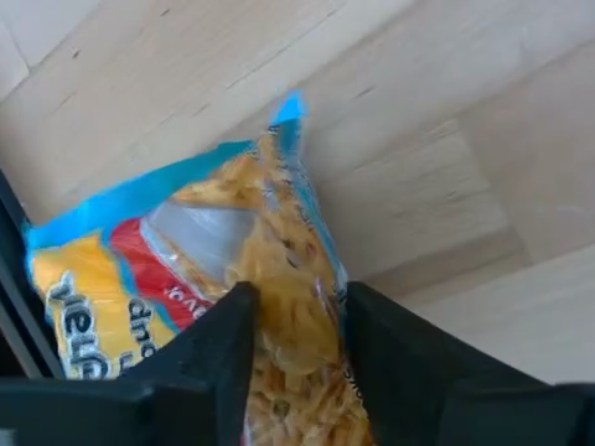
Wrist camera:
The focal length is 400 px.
the surface at (x=575, y=162) observed depth - 4.1 inches.
closer to viewer the half-hidden light-blue packet at pixel (x=186, y=266) vs the surface at (x=22, y=271) - The half-hidden light-blue packet at pixel (x=186, y=266).
depth of the surface at (x=268, y=333) - 3.8 inches.
estimated depth of the surface at (x=454, y=205) - 4.5 inches.
